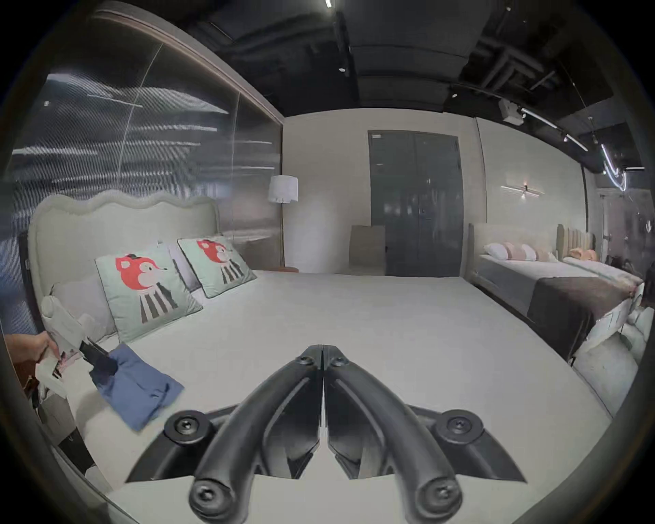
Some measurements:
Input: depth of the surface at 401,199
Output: approx. 259.5cm
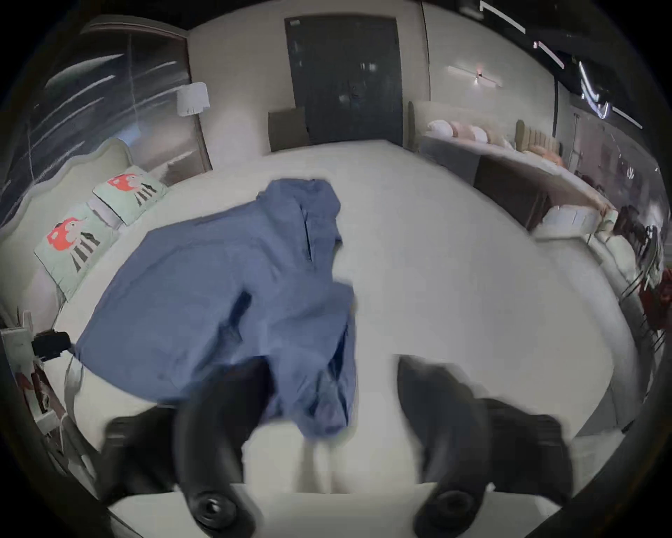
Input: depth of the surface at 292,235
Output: approx. 30.8cm
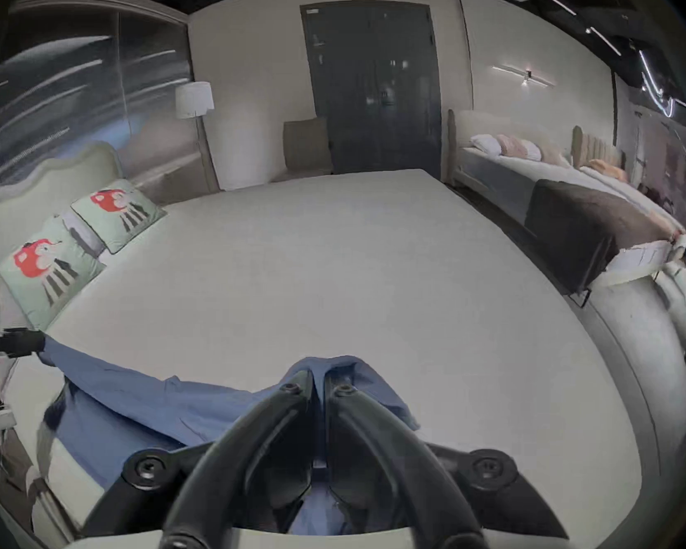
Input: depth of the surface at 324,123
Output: approx. 159.2cm
